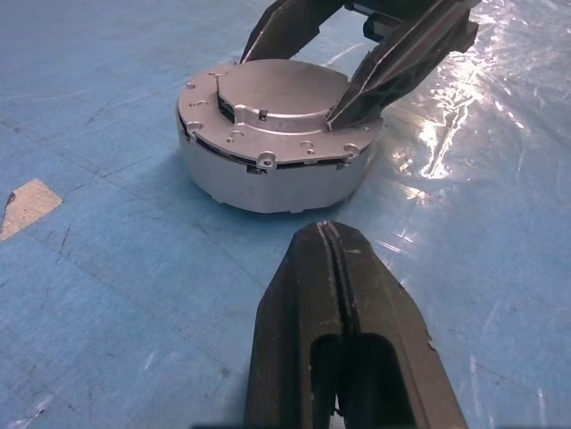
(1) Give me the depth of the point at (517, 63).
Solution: 31.5 cm
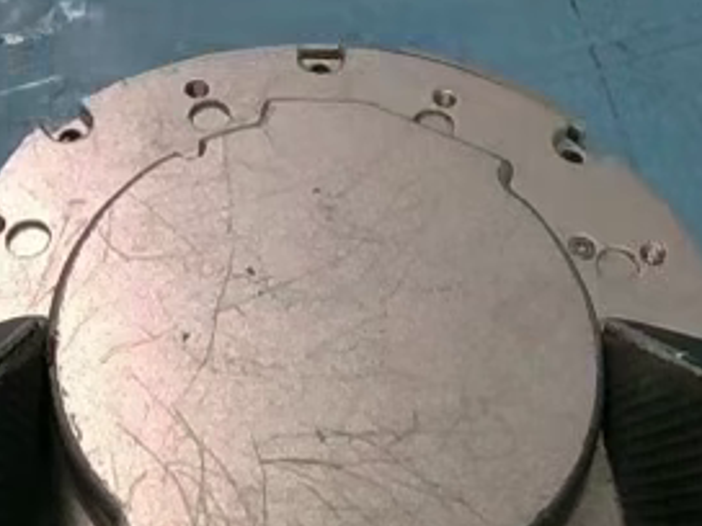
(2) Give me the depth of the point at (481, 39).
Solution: 19.5 cm
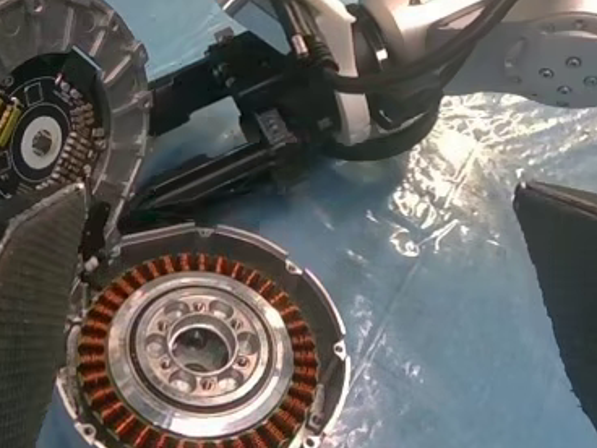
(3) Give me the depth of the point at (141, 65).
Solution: 20.4 cm
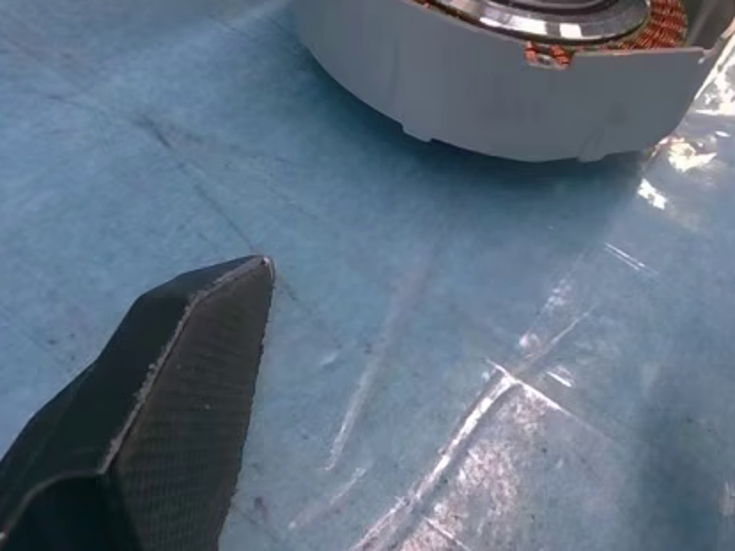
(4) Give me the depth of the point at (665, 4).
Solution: 14.7 cm
